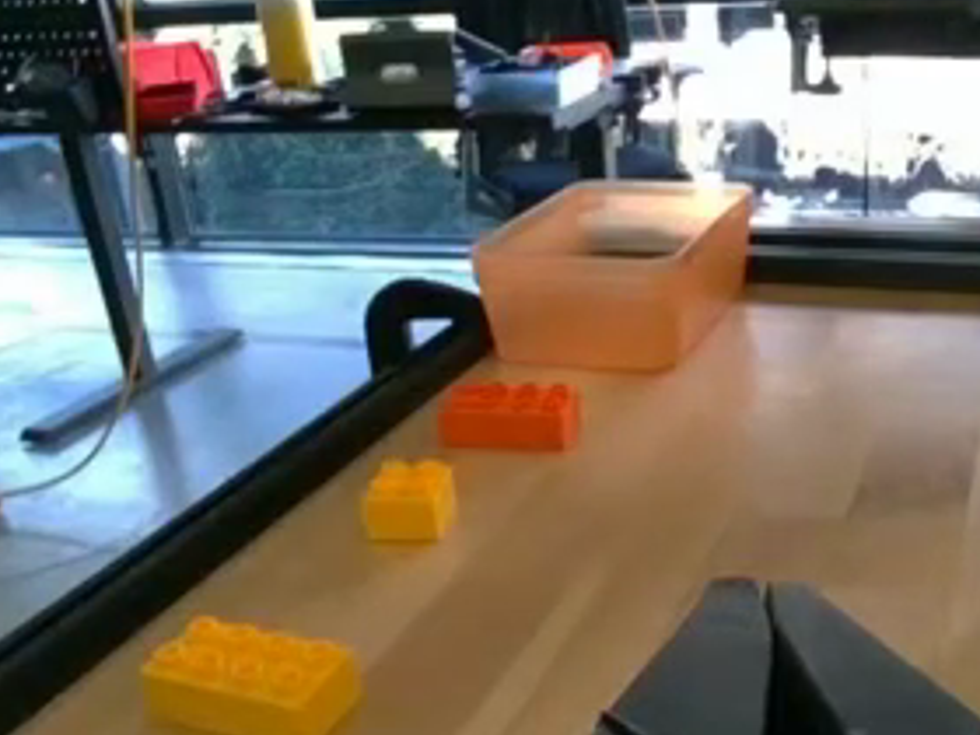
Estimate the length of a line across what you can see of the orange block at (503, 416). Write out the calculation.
Real size ≈ 7.0 cm
Edge pixels: (442, 416), (579, 416)
Apparent size = 579 − 442 = 137 px
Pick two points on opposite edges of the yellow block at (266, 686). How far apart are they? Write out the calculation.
Real size ≈ 7.2 cm
Edge pixels: (148, 658), (348, 706)
Apparent size = √((348 − 148)² + (706 − 658)²) = 206 px
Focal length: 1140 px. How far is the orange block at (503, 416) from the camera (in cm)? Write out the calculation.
Distance from the camera = focal length × real size ÷ apparent size = 1140 × 7.0 ÷ 137 = 58.2 cm
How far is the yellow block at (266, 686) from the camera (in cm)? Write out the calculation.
Distance from the camera = focal length × real size ÷ apparent size = 1140 × 7.2 ÷ 206 = 39.8 cm
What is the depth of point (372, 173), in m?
3.118
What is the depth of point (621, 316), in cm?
64.3
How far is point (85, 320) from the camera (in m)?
3.118
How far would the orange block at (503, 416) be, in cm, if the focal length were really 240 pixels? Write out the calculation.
Distance from the camera = focal length × real size ÷ apparent size = 240 × 7.0 ÷ 137 = 12.3 cm
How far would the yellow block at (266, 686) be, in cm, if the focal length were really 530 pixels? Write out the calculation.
Distance from the camera = focal length × real size ÷ apparent size = 530 × 7.2 ÷ 206 = 18.5 cm
